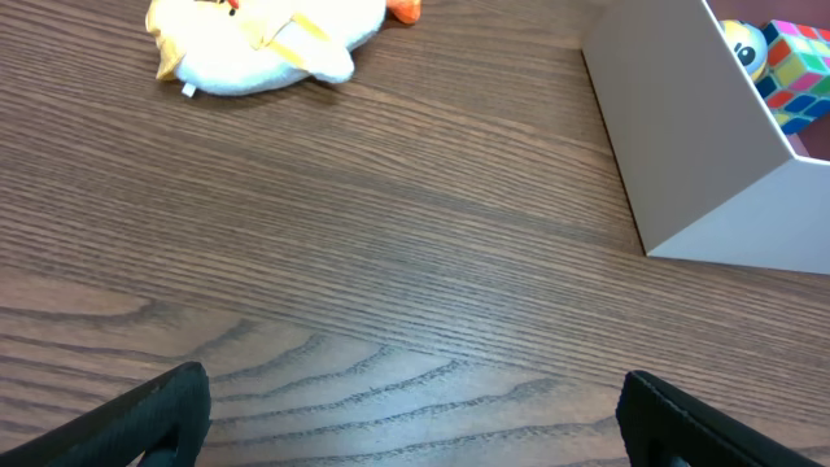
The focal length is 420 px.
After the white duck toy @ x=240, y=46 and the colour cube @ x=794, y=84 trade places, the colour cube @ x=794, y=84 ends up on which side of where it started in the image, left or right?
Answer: Left
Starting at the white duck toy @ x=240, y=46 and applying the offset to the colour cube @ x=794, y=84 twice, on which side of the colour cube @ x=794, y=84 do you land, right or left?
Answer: Right
